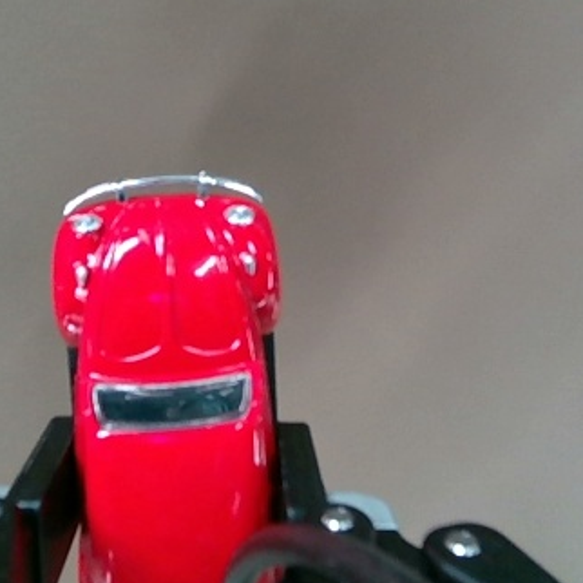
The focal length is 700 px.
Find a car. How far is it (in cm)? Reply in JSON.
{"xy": [165, 277], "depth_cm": 13.4}
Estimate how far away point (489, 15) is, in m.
0.262
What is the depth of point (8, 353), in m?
0.246
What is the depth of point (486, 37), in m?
0.263
